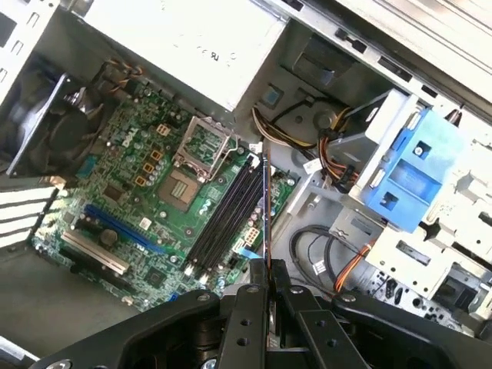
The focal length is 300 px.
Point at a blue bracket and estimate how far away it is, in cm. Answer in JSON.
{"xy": [423, 155], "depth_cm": 22.0}
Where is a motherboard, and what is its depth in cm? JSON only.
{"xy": [156, 221], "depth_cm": 37.5}
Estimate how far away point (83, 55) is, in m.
0.27
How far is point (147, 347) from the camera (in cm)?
8.8
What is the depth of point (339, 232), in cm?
33.2
